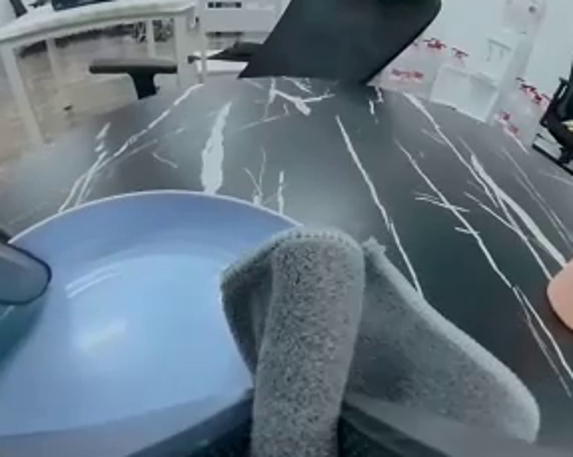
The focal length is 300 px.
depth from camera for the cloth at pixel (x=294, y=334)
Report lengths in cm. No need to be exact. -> 9cm
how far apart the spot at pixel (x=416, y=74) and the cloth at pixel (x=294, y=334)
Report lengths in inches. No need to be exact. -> 123in
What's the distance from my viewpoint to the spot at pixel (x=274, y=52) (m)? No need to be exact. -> 0.78m
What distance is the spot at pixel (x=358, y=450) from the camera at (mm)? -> 68mm
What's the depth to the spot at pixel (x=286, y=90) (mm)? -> 422mm
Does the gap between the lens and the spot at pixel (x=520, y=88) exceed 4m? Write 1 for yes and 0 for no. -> 0
